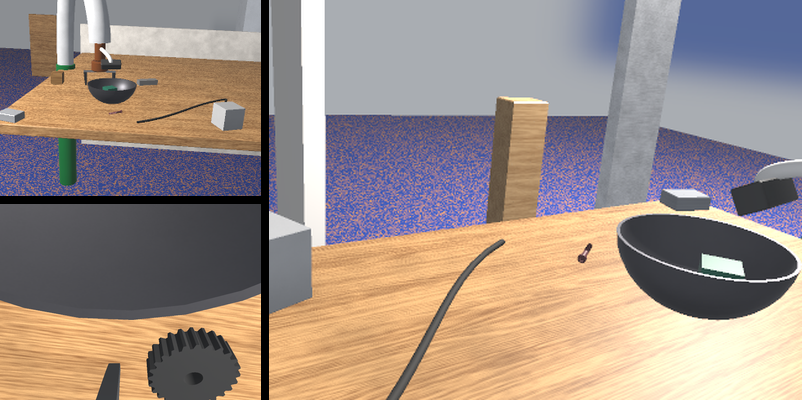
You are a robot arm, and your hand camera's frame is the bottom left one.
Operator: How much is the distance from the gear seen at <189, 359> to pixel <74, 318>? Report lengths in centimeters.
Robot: 7.3 centimeters
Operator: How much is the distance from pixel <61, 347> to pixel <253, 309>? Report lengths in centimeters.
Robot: 12.2 centimeters
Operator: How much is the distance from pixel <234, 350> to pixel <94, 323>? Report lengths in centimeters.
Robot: 9.4 centimeters
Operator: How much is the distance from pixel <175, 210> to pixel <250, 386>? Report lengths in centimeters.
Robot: 14.8 centimeters
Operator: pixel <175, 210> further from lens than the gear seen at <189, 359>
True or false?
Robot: false
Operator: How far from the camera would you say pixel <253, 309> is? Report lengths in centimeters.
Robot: 12.1 centimeters
